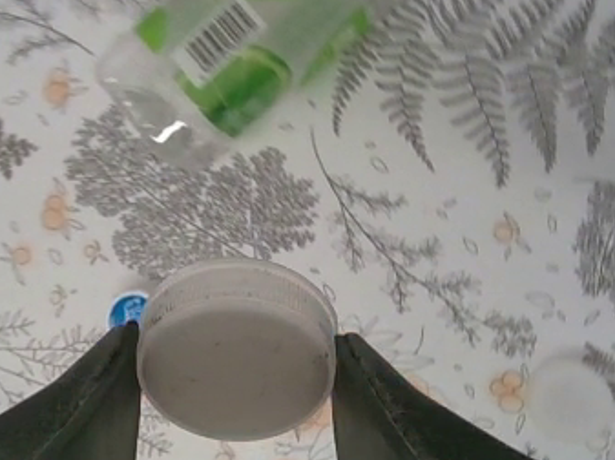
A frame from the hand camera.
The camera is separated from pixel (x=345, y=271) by 12 inches.
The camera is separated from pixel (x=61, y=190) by 13 inches.
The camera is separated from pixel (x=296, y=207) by 13 inches.
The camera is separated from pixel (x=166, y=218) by 13 inches.
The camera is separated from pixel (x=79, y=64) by 13 inches.
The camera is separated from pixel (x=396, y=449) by 3 inches.
